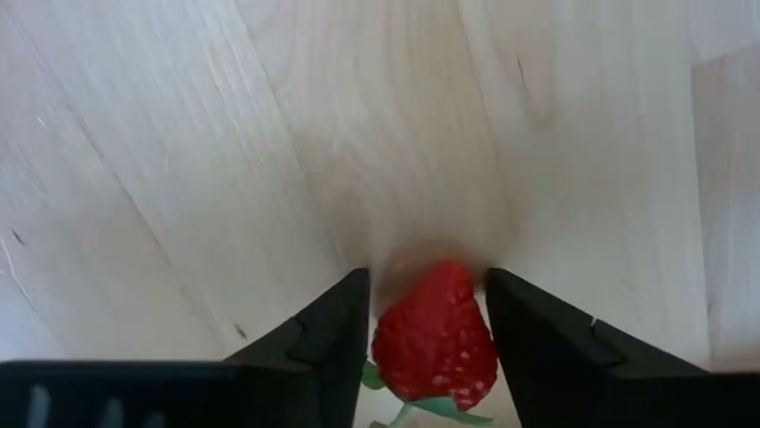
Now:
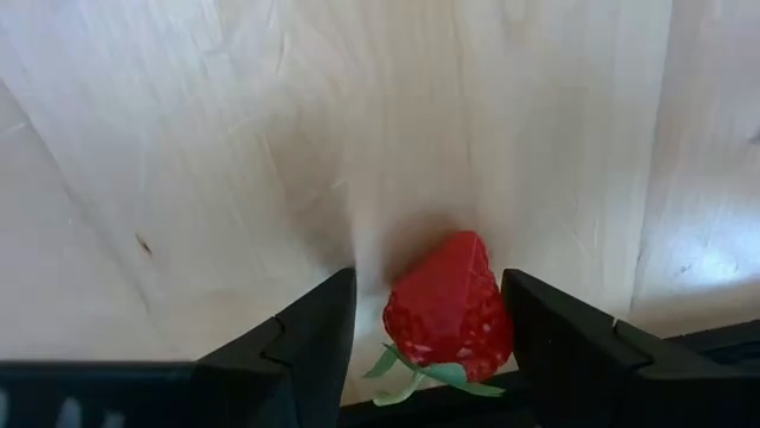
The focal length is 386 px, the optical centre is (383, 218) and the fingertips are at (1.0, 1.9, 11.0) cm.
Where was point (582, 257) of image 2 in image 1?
[642, 308]
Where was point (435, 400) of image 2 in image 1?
out of view
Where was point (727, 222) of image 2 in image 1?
out of view
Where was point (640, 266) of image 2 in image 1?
[713, 318]
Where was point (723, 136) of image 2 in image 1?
out of view
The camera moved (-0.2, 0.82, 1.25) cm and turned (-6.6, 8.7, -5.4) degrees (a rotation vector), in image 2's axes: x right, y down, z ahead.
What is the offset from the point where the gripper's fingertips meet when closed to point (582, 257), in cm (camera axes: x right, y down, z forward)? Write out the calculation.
In image 1: (642, 308)
Lens distortion: small
With the camera's turn undone = (642, 308) rotated by (6.6, -8.7, 5.4) degrees = (554, 276)
Disparity in x = 554 - 582 = -28 px
Pixels from centre = 554 - 383 = 171 px
Depth = (focal length × move right - pixels from centre × move ahead) / disparity = (386 × (-0.2) - 171 × 1.25) / (-28) = (-77.2 - 213.75) / (-28) = -290.95 / (-28) = 10.4 cm
Right of the camera = (x - centre x) × depth / focal length = (582 - 383) × 10.4 / 386 = 5.4 cm
Down from the camera = (y - centre y) × depth / focal length = (257 - 218) × 10.4 / 386 = 1.1 cm
Offset = (right, down, depth) - fingertips = (5.4, 1.1, 10.4) - (1.0, 1.9, 11.0) = (4.4, -0.8, -0.6) cm
Would closing now pinch that exact spot? maybe
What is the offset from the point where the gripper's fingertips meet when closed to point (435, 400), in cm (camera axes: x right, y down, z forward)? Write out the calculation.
In image 1: out of view, so can't triangulate
Depth ≈ 12.8 cm
Right of the camera = (x - centre x) × depth / focal length = (435 - 383) × 12.8 / 386 = 1.7 cm
Down from the camera = (y - centre y) × depth / focal length = (400 - 218) × 12.8 / 386 = 6.0 cm
Offset = (right, down, depth) - fingertips = (1.7, 6.0, 12.8) - (1.0, 1.9, 11.0) = (0.7, 4.1, 1.8) cm
Would closing now pinch that exact spot? no
